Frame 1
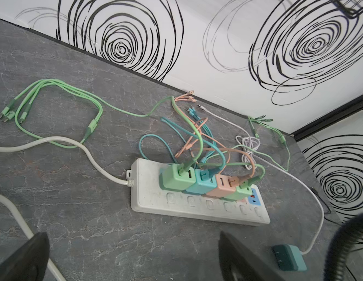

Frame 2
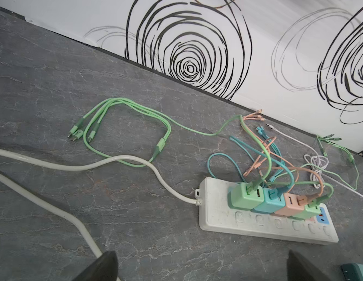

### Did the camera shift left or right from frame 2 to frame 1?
right

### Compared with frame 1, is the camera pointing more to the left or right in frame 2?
left

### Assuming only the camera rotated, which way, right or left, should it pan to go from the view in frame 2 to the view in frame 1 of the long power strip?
right

